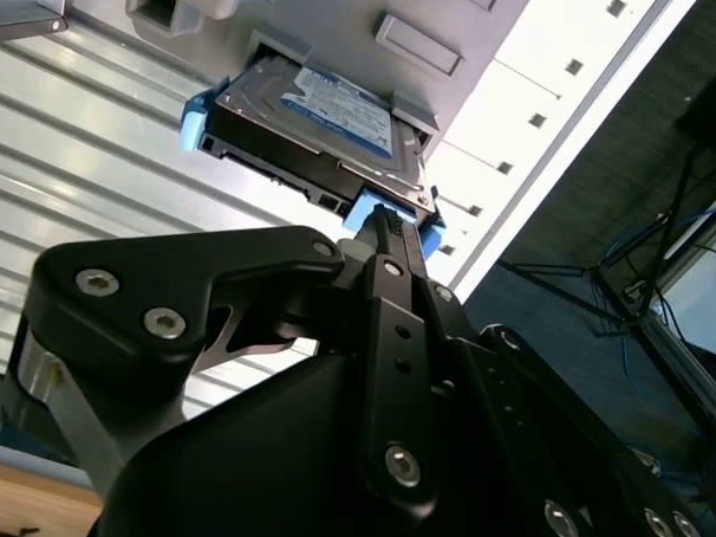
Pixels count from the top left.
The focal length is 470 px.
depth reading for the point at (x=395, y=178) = 8.1 in
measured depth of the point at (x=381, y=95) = 12.3 in
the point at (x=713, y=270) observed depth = 46.1 in
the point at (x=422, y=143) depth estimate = 11.7 in
